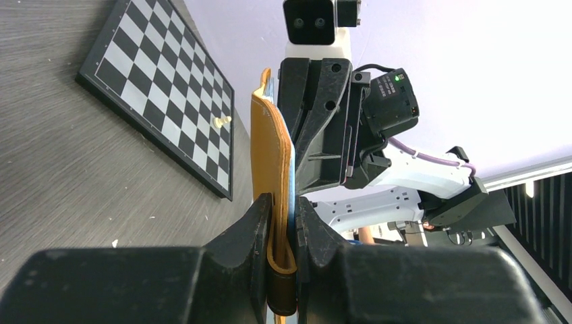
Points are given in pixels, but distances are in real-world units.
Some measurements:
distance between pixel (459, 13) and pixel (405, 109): 530 millimeters
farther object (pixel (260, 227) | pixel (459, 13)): Pixel (459, 13)
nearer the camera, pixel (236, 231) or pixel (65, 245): Pixel (236, 231)
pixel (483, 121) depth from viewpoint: 770 millimeters
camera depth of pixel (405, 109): 300 millimeters
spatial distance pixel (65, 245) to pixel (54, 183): 57 millimeters
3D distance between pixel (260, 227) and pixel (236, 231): 8 millimeters
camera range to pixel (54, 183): 265 millimeters
